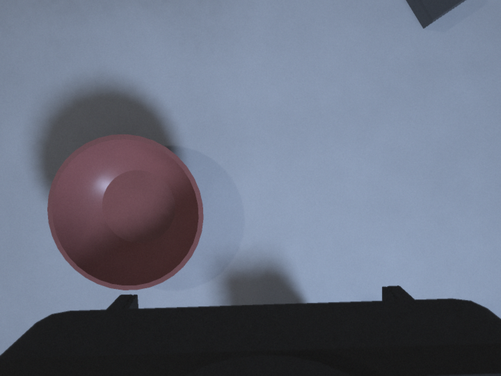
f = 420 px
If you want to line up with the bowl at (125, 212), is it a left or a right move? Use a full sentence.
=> To bring the tool in line with the bowl at (125, 212), nudge it left.
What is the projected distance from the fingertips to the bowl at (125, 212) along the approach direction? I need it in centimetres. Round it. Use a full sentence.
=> The fingertips would draw level with the bowl at (125, 212) after a forward move of 13cm.
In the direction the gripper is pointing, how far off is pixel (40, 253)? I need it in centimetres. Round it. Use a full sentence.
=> The forward distance from the fingertips along the gripper's pointing direction to pixel (40, 253) is 14cm.
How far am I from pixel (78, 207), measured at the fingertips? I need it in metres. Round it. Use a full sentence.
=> The gap between the jaw tips and pixel (78, 207) is about 0.17m.
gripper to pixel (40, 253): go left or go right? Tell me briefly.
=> Relative to my fingers, pixel (40, 253) is on my left.
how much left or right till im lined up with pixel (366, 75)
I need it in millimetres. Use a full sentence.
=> The lateral move that lines the hand up with pixel (366, 75) is 71mm to the right.
